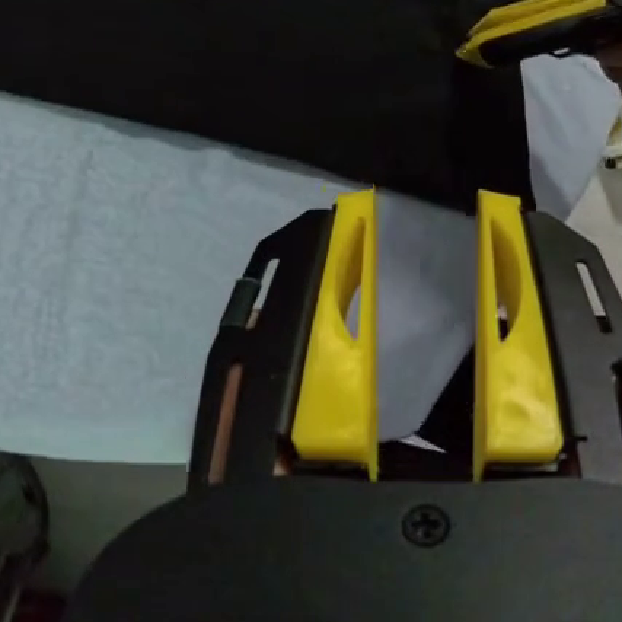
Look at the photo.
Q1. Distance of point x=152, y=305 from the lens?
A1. 9 inches.

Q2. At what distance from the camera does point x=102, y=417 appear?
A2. 8 inches.

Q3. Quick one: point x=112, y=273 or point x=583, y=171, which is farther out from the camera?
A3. Point x=583, y=171.

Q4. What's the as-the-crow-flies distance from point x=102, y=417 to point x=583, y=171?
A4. 18 inches.

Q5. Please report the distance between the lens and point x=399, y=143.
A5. 11 inches.

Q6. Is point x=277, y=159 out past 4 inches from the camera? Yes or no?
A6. Yes.

